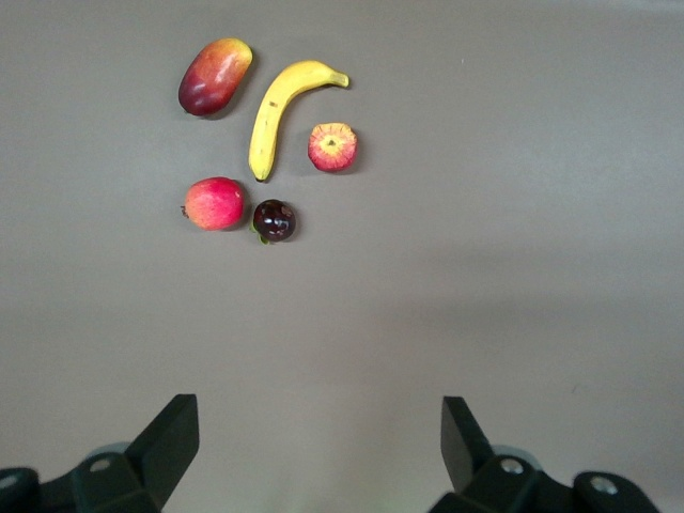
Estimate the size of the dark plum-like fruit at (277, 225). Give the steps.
Actual span ≈ 6.1 cm
Endpoints: (262, 202), (286, 238)
Span in pixels = √((286 − 262)² + (238 − 202)²) = 43 px
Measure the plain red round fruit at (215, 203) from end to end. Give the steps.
Actual span ≈ 7.7 cm
Endpoints: (185, 203), (243, 203)
Span in pixels = 243 − 185 = 58 px
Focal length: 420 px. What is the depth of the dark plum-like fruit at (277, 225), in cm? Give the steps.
Distance from the camera = focal length × actual span / span in pixels = 420 × 6.1 / 43 = 59.6 cm
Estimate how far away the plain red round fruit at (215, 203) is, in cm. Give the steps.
Distance from the camera = focal length × actual span / span in pixels = 420 × 7.7 / 58 = 55.8 cm
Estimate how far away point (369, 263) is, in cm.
63.1
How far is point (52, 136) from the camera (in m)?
0.614
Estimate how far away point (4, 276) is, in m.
0.646
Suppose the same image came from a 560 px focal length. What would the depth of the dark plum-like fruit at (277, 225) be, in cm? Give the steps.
Distance from the camera = focal length × actual span / span in pixels = 560 × 6.1 / 43 = 79.4 cm
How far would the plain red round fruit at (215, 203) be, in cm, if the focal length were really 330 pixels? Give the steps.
Distance from the camera = focal length × actual span / span in pixels = 330 × 7.7 / 58 = 43.8 cm
